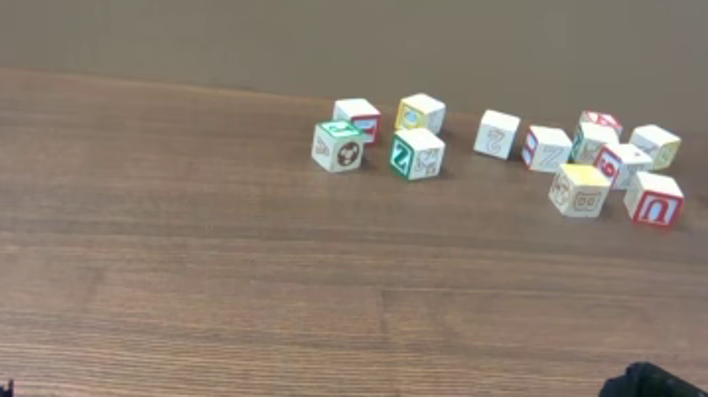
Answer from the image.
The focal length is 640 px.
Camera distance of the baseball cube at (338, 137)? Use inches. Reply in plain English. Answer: The distance between the lens and the baseball cube at (338, 137) is 19.4 inches.
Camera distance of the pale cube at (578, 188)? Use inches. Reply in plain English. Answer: The distance between the lens and the pale cube at (578, 188) is 18.9 inches.
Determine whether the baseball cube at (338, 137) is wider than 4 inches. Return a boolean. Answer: false
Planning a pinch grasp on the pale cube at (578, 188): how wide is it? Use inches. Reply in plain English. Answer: The physical width of the pale cube at (578, 188) comes out to 1.5 inches.
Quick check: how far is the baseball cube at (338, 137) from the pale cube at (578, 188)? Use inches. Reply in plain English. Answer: The estimated distance from the pale cube at (578, 188) to the baseball cube at (338, 137) is 7.3 inches.
